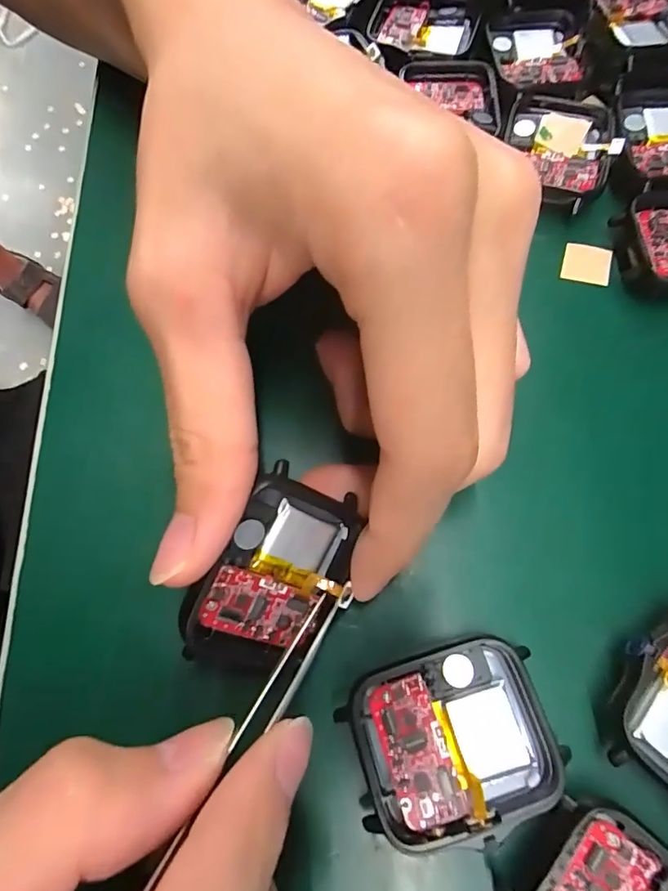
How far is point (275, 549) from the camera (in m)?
0.105
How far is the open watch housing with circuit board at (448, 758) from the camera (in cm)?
10.9
